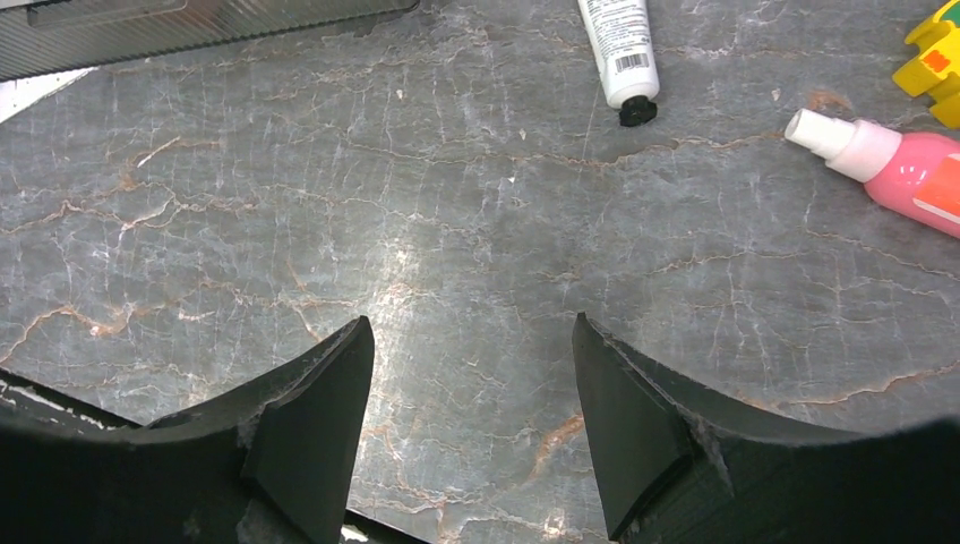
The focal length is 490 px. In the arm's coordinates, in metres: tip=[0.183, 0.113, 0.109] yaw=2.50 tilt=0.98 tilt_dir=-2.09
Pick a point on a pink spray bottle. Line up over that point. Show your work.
Pink spray bottle: at (905, 164)
Where the gripper would land: (512, 322)
Offset right in the image ≈ 0.165 m
Offset up in the image ≈ 0.065 m
Image right, in the arm's axes = (cos(yaw), sin(yaw)) = (cos(2.50), sin(2.50)) = (-0.801, 0.598)
Image up, in the arm's axes = (-sin(yaw), cos(yaw)) = (-0.598, -0.801)
Move = offset right · image right + offset up · image up = 0.165 · (-0.801, 0.598) + 0.065 · (-0.598, -0.801) = (-0.171, 0.047) m
Goal = tip + move = (0.183, 0.113) + (-0.171, 0.047) = (0.012, 0.160) m
Length of the move = √((-0.171)² + 0.047²) = 0.177 m
Lined up before moving (within 0.02 m)? 0.177 ≥ 0.02, so no
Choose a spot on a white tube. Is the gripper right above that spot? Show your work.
White tube: at (625, 73)
Where the gripper would land: (512, 322)
Offset right in the image ≈ 0.057 m
Offset up in the image ≈ 0.115 m
Image right, in the arm's axes = (cos(yaw), sin(yaw)) = (cos(2.50), sin(2.50)) = (-0.801, 0.598)
Image up, in the arm's axes = (-sin(yaw), cos(yaw)) = (-0.598, -0.801)
Move = offset right · image right + offset up · image up = 0.057 · (-0.801, 0.598) + 0.115 · (-0.598, -0.801) = (-0.114, -0.058) m
Goal = tip + move = (0.183, 0.113) + (-0.114, -0.058) = (0.069, 0.055) m
Length of the move = √((-0.114)² + (-0.058)²) = 0.128 m
Lined up (within 0.02 m)? 0.128 ≥ 0.02, so no
